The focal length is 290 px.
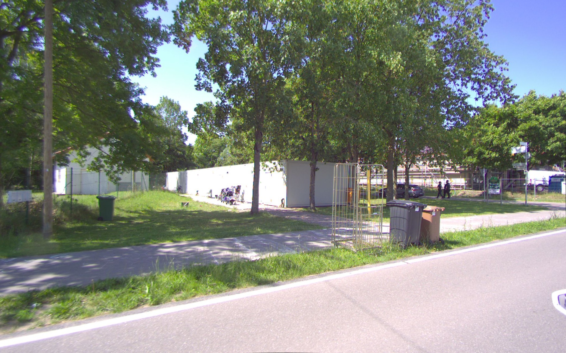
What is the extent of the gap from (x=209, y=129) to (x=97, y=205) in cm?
668

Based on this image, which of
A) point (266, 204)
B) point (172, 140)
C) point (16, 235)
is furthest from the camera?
point (172, 140)

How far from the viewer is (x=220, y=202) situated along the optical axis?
20.2m

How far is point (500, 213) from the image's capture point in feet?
43.3

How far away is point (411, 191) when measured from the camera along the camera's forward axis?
27.9 metres

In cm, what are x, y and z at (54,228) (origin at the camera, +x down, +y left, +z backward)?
(160, 777, -976)

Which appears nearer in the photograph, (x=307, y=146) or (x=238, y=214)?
(x=238, y=214)

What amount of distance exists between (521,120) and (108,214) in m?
39.8

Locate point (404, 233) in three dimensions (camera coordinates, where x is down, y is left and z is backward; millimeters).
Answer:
(1146, -2597, -6308)

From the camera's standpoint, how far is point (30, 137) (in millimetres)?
9046

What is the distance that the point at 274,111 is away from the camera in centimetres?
1124

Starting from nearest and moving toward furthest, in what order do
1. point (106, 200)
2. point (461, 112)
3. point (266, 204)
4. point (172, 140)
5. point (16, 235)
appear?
point (16, 235) → point (106, 200) → point (461, 112) → point (266, 204) → point (172, 140)

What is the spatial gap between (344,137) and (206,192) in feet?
59.1

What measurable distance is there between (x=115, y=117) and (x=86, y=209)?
15.4 feet

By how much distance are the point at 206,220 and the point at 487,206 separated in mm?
15697

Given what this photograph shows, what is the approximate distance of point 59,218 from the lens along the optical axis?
11.0 meters

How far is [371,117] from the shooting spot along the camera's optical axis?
49.6ft

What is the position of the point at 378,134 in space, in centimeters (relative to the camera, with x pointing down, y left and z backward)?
(-206, -454, -1404)

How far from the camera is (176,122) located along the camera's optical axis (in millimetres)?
58698

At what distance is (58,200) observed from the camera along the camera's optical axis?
12228 mm

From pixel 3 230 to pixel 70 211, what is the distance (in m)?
3.74

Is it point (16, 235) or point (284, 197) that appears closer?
point (16, 235)

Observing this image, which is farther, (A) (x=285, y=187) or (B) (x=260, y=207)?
(A) (x=285, y=187)
